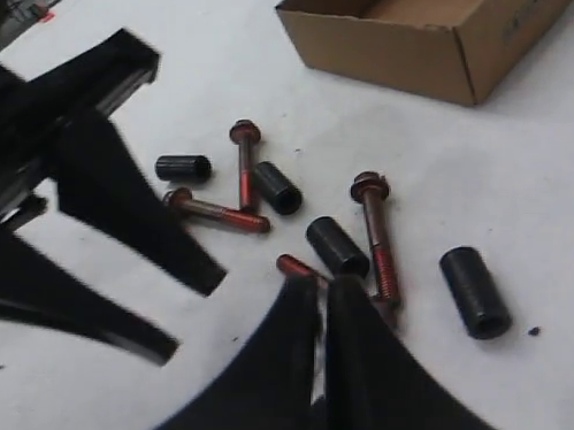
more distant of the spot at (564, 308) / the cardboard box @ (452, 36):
The cardboard box @ (452, 36)
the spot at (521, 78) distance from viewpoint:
32.0 cm
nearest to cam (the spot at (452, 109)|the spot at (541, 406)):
The spot at (541, 406)
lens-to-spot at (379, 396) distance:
7.6 cm
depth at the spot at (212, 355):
28.9 cm
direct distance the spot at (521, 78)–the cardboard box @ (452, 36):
6.5 cm
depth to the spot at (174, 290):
33.1 cm
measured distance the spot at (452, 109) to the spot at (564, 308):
14.5 cm
